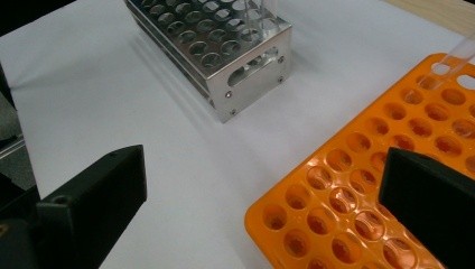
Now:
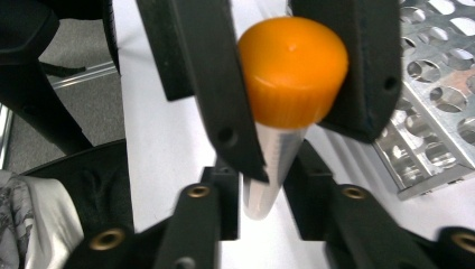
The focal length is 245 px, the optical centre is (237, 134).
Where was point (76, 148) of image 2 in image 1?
[11, 197]
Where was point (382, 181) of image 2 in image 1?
[211, 115]
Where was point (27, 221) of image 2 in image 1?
out of view
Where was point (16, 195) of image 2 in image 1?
out of view
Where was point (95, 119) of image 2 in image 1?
hidden
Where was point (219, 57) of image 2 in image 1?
moved
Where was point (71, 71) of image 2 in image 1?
[2, 142]
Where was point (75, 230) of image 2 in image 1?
hidden
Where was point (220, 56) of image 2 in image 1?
moved
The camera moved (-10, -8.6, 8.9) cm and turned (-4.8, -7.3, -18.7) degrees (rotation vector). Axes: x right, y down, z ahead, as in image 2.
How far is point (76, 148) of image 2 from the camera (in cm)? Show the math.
Match in image 1: (11, 197)
Lens distortion: small
Corrected for the turn = (11, 197) rotated by (4.8, 7.3, 18.7) degrees = (60, 108)
Disparity in y = 108 - 148 = -40 px
Pixels from centre = 108 - 134 = -26 px
Depth = (focal length × move down - pixels from centre × move ahead) / disparity = (245 × (-8.6) - (-26) × 8.9) / (-40) = (-2107 - (-231.4)) / (-40) = -1875.6 / (-40) = 46.9 cm
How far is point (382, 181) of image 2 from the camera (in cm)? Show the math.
Match in image 1: (211, 115)
Lens distortion: small
Corrected for the turn = (211, 115) rotated by (4.8, 7.3, 18.7) degrees = (253, 92)
Disparity in x = 253 - 382 = -129 px
Pixels from centre = 253 - 237 = 16 px
Depth = (focal length × move right - pixels from centre × move ahead) / disparity = (245 × (-10) - 16 × 8.9) / (-129) = (-2450 - 142.4) / (-129) = -2592.4 / (-129) = 20.1 cm
